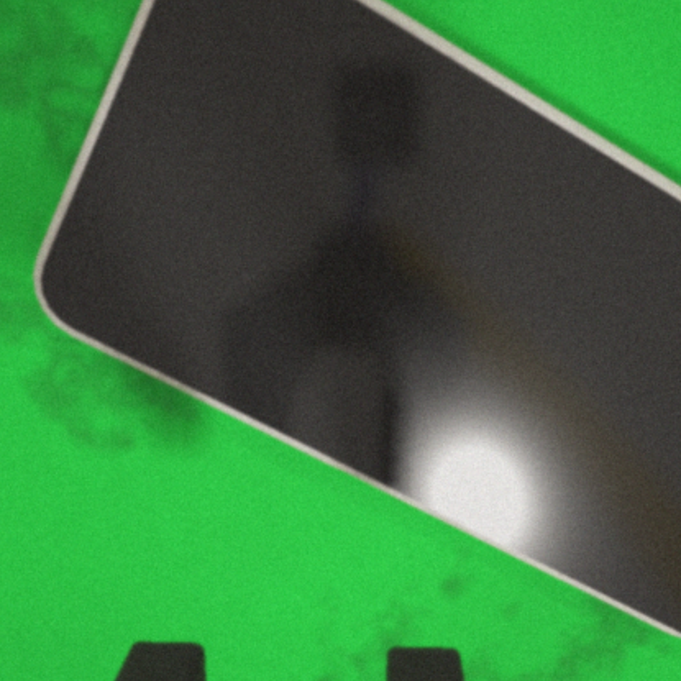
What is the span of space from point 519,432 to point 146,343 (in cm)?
7.3

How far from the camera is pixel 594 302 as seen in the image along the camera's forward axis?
12.2 centimetres

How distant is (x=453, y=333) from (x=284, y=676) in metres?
0.09

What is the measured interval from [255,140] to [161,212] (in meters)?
0.02

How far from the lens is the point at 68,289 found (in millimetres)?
127

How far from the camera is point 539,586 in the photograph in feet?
0.49

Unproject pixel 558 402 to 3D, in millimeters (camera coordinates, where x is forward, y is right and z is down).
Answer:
(128, 42, 12)

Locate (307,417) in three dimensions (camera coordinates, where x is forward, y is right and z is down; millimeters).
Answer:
(132, -6, 15)

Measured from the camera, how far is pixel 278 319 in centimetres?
12.6

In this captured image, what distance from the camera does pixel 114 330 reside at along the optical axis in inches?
5.06

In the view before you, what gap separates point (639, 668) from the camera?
15.6cm

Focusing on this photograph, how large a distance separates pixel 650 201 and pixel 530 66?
0.104 feet

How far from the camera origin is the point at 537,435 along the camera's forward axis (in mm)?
131

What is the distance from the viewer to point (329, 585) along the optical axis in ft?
0.50

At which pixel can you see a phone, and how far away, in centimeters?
(445, 287), 12.3 centimeters
